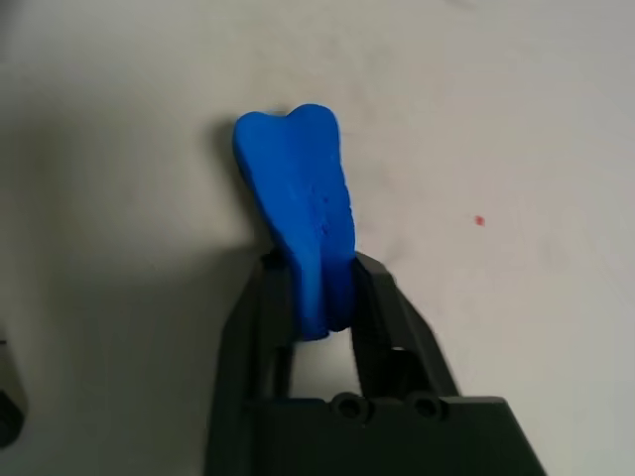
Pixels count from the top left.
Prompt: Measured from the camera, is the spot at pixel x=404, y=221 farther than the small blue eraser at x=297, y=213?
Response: Yep.

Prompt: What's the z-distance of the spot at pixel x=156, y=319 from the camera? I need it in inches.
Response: Its depth is about 5.6 inches.

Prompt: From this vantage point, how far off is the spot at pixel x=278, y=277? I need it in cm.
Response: Somewhere near 10.2 centimetres.

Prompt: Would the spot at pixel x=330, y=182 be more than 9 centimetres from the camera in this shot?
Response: Yep.

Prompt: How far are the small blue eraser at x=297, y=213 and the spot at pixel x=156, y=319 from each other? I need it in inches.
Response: Somewhere around 2.7 inches.

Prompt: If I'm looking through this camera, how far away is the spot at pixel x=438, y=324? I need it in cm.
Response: The spot at pixel x=438, y=324 sits about 16.4 centimetres away.

